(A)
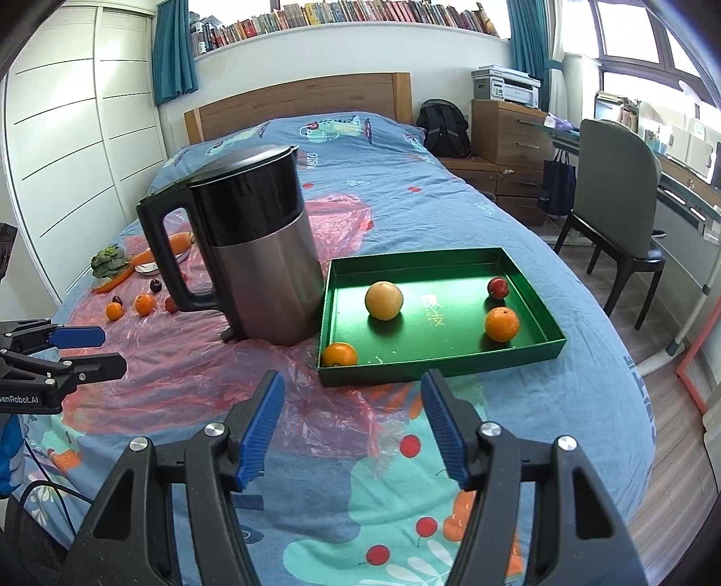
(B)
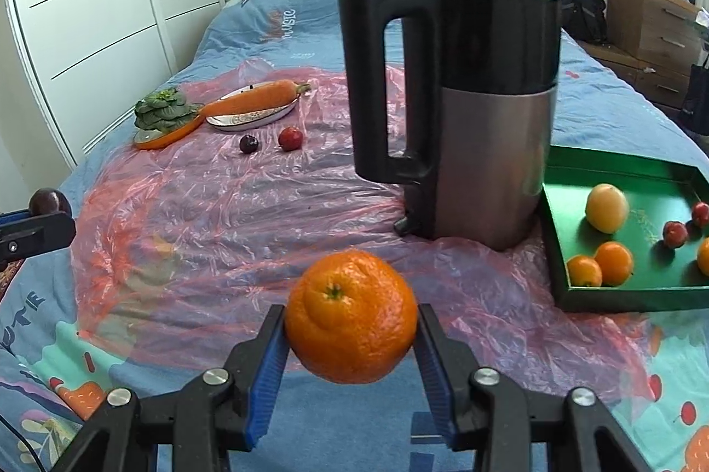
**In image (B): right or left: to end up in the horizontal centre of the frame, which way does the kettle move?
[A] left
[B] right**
[A]

